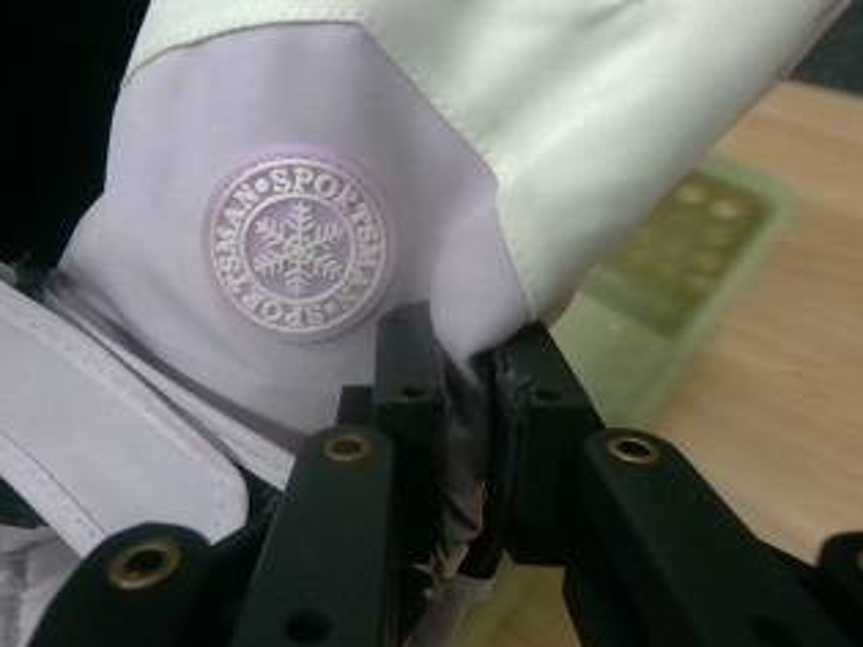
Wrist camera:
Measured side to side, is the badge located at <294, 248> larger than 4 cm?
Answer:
no
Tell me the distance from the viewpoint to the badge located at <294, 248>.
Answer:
9.6 cm
